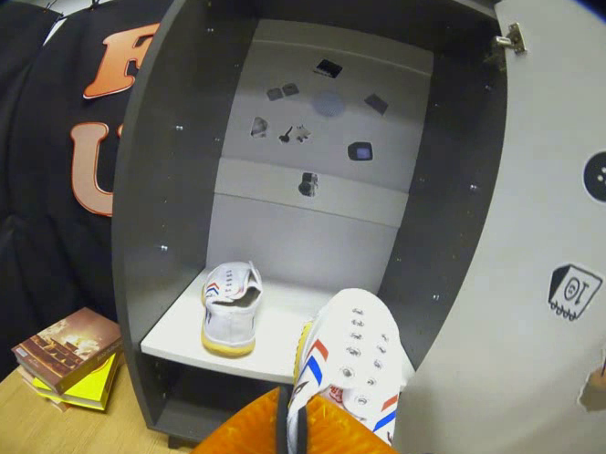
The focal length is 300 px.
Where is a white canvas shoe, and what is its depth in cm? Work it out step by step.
Location: (230, 294)
Opposite edges: (204, 309), (256, 309)
Apparent size = 256 - 204 = 52 px
True size ≈ 6.4 cm
Distance = focal length · true size / apparent size = 300 · 6.4 / 52 = 36.9 cm
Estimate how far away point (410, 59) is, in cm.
41.6
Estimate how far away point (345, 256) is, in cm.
56.5
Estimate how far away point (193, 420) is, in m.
0.402
